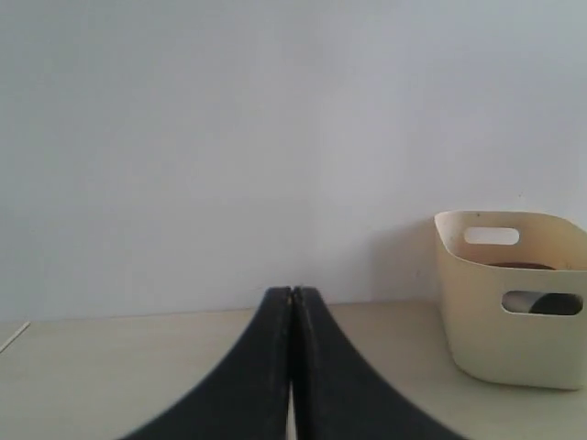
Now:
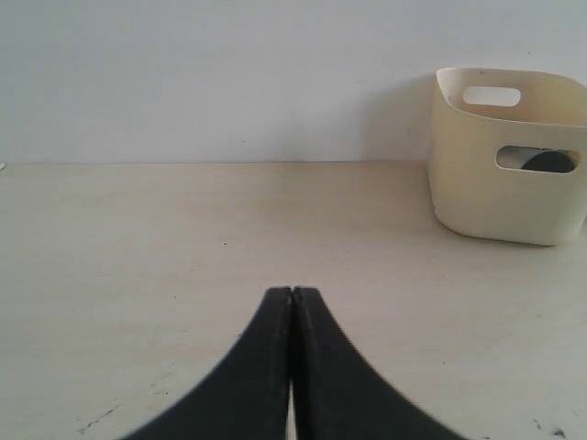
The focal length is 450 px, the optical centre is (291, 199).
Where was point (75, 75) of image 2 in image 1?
[104, 236]
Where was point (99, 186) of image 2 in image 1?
[118, 341]
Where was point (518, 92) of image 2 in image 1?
[516, 231]
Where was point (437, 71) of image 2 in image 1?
[436, 216]
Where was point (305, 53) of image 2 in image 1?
[313, 205]
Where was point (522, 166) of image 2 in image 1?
[529, 309]
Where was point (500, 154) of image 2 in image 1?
[506, 298]
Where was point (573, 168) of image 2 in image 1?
[578, 310]
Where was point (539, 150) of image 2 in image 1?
[543, 293]
